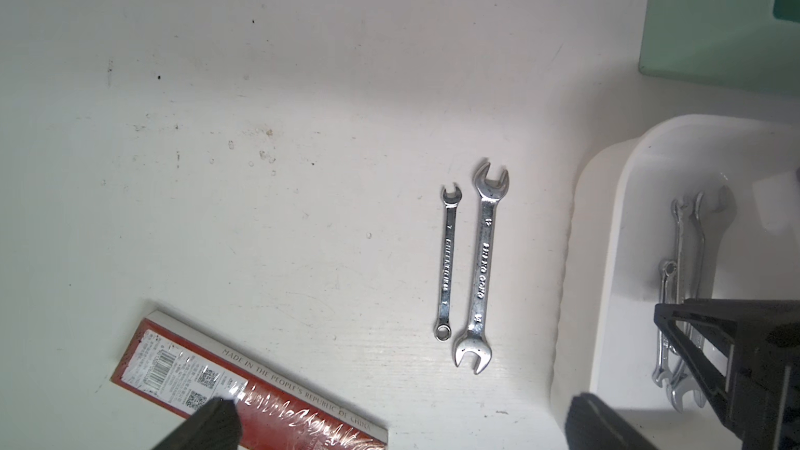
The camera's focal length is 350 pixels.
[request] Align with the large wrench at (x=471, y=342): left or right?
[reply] Right.
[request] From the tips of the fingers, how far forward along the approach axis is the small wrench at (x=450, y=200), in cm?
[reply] 17.6 centimetres.
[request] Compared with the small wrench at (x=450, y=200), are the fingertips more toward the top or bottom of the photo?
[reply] Bottom.
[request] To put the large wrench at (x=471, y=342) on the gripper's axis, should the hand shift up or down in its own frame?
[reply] Down.
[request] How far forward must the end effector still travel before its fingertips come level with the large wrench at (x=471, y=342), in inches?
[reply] 5.4 inches.
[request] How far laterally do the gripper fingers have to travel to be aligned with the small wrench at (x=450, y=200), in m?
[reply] 0.033 metres right.
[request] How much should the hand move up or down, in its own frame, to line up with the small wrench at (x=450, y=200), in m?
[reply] 0.021 metres down.
